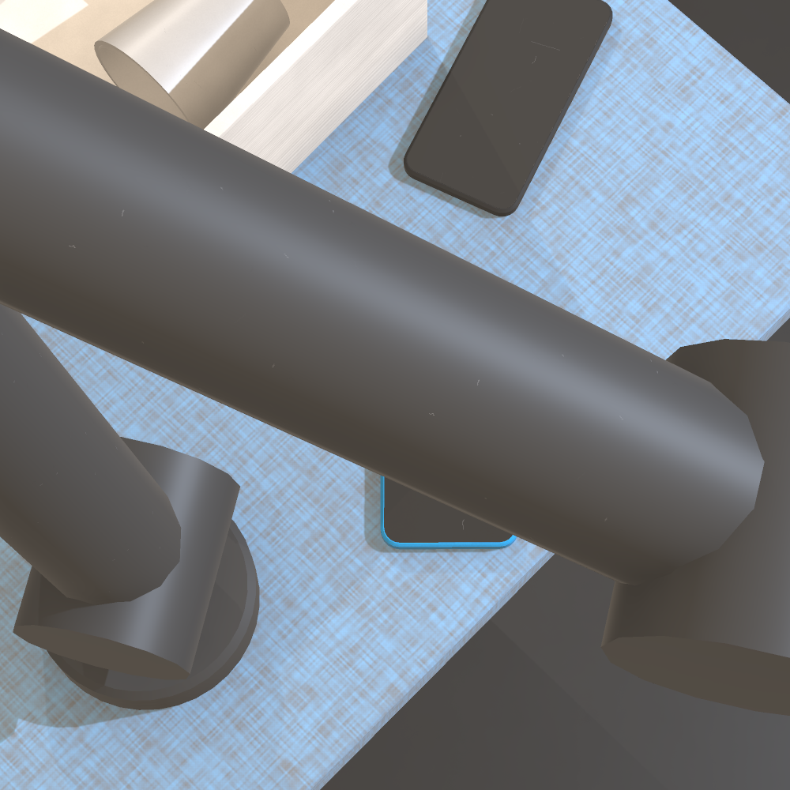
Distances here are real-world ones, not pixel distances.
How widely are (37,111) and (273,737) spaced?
25.00 inches

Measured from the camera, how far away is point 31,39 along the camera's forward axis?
1.30 meters

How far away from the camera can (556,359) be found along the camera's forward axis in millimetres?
654

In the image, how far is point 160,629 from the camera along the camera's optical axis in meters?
1.07

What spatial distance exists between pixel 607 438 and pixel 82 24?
72.1 centimetres

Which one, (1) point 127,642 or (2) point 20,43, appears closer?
(2) point 20,43

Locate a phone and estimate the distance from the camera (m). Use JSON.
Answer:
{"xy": [505, 99], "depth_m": 1.277}

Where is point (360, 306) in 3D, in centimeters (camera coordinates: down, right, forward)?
(-2.4, -0.9, 62.8)

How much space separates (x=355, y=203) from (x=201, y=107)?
0.10 m

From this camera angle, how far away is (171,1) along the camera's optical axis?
1228 mm

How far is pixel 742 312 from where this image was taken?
4.085 feet

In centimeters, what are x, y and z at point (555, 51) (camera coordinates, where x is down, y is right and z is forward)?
(-19.3, 9.0, 128.6)

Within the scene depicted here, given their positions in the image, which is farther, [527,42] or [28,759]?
[527,42]

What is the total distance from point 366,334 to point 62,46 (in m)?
0.71

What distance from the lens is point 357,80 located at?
1256mm

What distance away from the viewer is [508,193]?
4.132ft

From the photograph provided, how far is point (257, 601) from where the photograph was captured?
1.18m

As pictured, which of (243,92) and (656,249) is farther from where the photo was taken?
(656,249)
